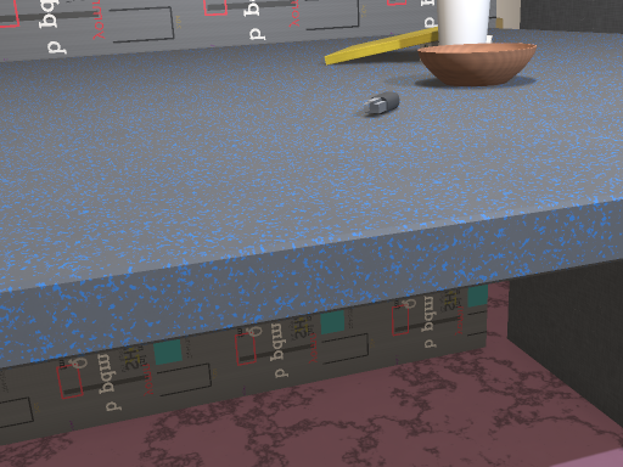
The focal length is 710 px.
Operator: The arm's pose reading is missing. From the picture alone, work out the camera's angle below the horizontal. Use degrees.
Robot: 18
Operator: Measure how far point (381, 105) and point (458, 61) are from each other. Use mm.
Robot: 143
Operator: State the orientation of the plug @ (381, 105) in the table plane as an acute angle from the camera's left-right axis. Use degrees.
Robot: 65
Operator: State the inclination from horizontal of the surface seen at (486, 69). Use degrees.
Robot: 50
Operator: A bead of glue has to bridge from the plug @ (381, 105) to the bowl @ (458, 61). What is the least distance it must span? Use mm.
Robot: 102
